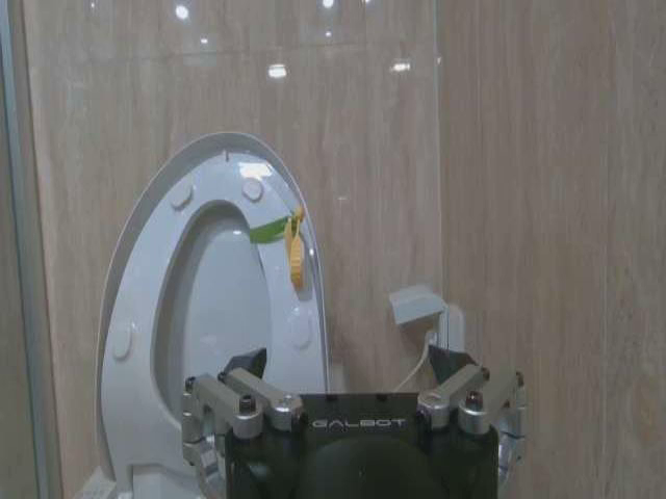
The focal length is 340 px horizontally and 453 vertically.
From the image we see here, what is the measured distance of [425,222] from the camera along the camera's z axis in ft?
2.881

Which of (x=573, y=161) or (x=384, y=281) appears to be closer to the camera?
(x=573, y=161)

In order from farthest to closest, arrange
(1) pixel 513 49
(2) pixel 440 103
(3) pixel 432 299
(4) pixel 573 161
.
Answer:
(2) pixel 440 103 > (3) pixel 432 299 > (1) pixel 513 49 > (4) pixel 573 161

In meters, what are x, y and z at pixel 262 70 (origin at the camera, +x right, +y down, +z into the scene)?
(-0.195, -0.368, 0.888)

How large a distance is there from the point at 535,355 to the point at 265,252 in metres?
0.419

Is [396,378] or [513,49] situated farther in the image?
[396,378]

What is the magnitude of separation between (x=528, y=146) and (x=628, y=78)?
15.1cm

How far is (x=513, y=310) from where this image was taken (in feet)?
1.608

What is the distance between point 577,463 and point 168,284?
0.630 metres

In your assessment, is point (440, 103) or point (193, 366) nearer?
point (193, 366)

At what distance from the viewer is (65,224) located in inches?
35.89

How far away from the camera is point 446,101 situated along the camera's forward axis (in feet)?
2.602

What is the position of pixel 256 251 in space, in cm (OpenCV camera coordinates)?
(-15.0, -0.8, 63.3)

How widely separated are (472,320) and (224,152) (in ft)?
1.799

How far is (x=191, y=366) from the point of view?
615mm

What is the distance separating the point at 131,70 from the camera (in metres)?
0.899

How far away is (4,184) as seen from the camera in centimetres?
86.7

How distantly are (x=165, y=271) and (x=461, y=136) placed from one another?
0.606m

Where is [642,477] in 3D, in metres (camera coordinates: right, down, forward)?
(0.259, 0.141, 0.287)

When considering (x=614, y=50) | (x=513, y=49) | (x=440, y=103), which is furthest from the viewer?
(x=440, y=103)

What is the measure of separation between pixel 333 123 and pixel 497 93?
1.483ft

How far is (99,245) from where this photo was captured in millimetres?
908

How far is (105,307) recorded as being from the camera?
0.603 meters
